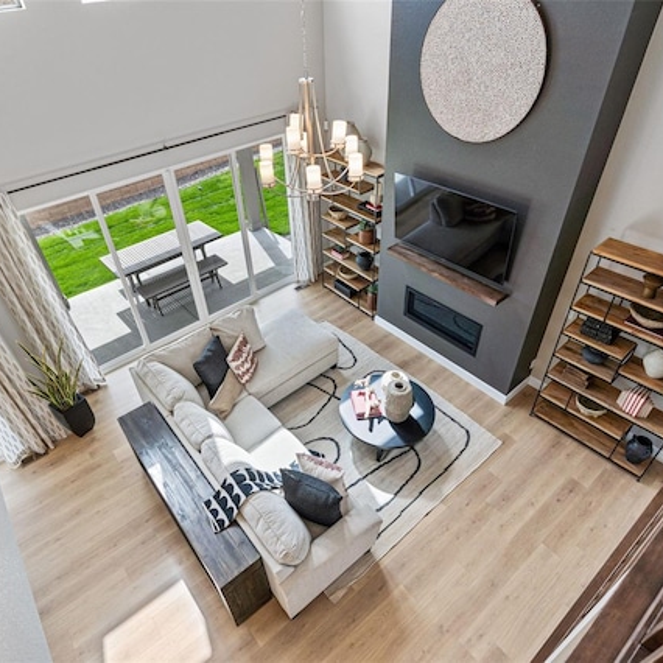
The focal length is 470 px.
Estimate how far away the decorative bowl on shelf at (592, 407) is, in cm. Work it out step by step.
Edge pixels: (575, 397), (605, 413)
Real size ≈ 31.6 cm
Size in the image = √((605 − 575)² + (413 − 397)²) = 34 px
Distance from the camera = focal length × real size ÷ size in the image = 470 × 31.6 ÷ 34 = 436.8 cm
